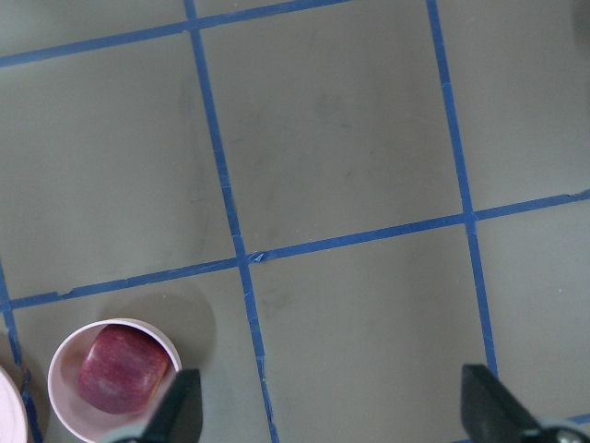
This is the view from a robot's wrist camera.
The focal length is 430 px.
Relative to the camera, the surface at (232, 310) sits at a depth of 436 mm.
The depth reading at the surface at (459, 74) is 425 mm.
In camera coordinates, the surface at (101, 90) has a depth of 418 mm.
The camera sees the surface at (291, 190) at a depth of 429 mm.
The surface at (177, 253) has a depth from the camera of 430 mm.
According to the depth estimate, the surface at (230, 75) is 420 mm from the camera.
